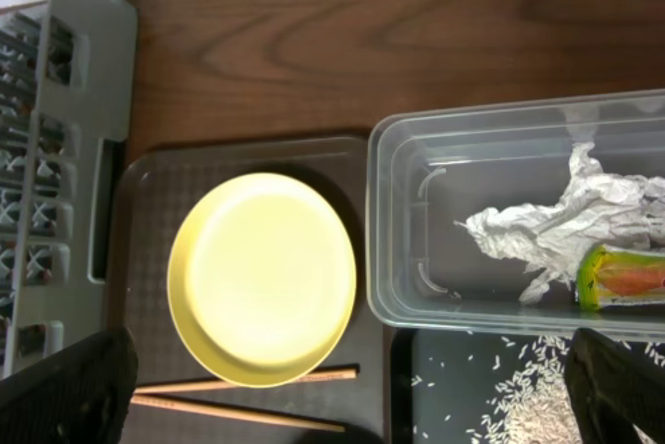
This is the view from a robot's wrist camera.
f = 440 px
Say the move that gets the fingers lined up with the wooden chopstick seen at (243, 415). Give it in inches.
Roughly 3.6 inches left and 10.3 inches down.
Is it a move to the right to line the TCP up with the plate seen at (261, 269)? Answer yes or no.
No.
I need the approach-axis distance from the fingertips to the plate. Give it in inches.
10.6 inches more.
